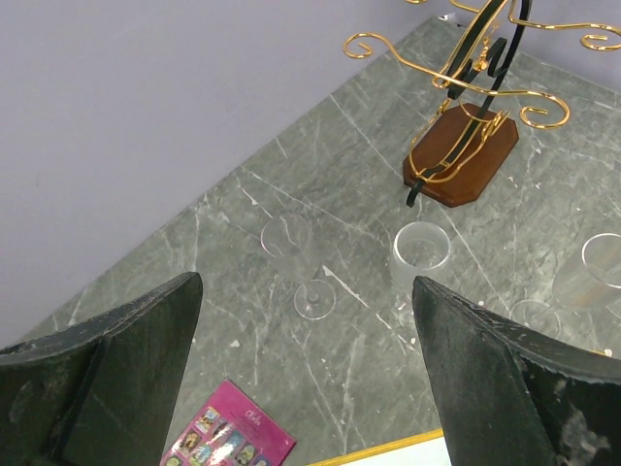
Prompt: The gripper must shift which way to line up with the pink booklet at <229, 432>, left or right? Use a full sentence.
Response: The lateral correction needed for the pink booklet at <229, 432> is to the left.

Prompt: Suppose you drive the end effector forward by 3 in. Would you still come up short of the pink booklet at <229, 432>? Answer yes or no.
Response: No.

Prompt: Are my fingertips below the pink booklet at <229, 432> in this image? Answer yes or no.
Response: No.

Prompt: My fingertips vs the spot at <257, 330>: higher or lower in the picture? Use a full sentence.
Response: In the picture, the fingertips appear higher than the spot at <257, 330>.

